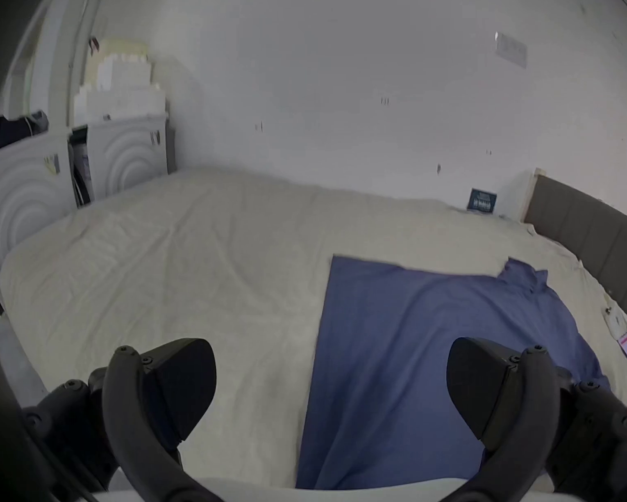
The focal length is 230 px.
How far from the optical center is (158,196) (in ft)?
2.552

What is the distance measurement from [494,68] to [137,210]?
5.666 ft

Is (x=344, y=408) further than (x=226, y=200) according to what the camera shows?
No

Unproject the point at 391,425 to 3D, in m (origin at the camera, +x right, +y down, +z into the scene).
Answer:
(0.091, 0.220, 0.228)

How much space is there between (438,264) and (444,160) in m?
0.755

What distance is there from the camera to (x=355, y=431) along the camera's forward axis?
0.736 ft

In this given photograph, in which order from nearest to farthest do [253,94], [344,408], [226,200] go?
[344,408] < [226,200] < [253,94]

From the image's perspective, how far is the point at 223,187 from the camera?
36.53 inches

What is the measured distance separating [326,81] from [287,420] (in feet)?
4.101

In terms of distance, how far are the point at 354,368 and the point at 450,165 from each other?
1129mm

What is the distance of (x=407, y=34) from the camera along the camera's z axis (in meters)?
0.720

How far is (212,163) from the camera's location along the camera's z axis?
127.6 centimetres

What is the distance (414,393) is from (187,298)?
399mm

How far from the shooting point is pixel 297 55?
2.905ft

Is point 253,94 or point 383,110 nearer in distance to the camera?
point 383,110

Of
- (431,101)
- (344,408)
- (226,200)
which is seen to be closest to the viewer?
(344,408)

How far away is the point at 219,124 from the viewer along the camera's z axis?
114.9cm

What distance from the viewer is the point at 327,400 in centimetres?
26.1

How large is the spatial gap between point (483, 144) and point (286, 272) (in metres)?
1.185

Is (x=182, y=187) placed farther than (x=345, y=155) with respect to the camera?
No

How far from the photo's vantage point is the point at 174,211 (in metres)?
0.679

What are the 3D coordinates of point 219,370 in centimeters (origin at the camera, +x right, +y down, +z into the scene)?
(-13.1, 16.7, 28.1)

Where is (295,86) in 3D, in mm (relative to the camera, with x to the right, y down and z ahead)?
(-108, -822, 976)
